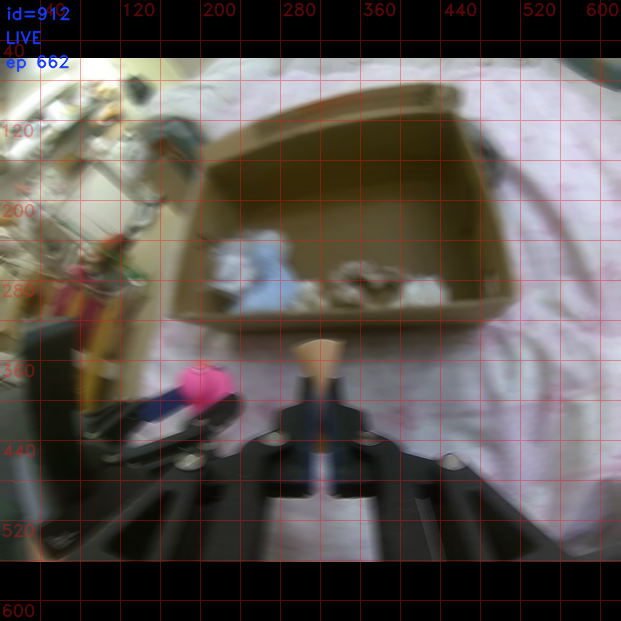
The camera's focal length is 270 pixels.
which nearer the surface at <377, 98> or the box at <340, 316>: box at <340, 316>
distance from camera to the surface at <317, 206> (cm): 32
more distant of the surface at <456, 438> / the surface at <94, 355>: surface at <94, 355>
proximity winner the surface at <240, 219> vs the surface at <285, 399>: surface at <285, 399>
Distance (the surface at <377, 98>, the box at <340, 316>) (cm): 36
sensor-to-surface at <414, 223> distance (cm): 27
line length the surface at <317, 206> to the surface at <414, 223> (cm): 12
